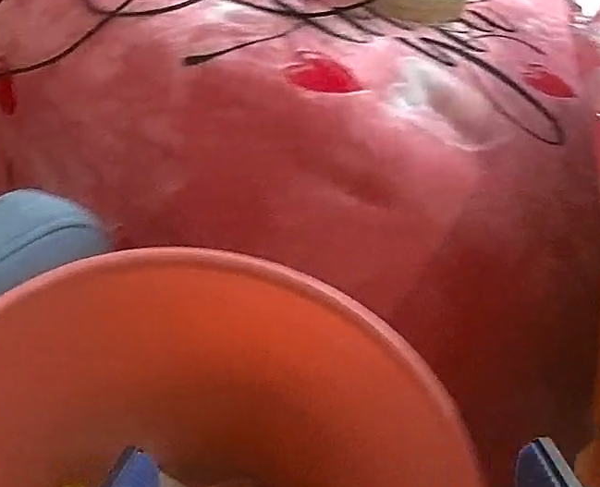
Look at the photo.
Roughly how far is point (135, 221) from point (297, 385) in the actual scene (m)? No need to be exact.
0.19 meters
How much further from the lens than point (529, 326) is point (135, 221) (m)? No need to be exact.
0.10 meters
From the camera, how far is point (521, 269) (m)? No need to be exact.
0.29 meters
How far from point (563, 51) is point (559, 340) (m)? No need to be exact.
0.38 meters
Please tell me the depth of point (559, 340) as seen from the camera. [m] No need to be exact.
0.29 meters
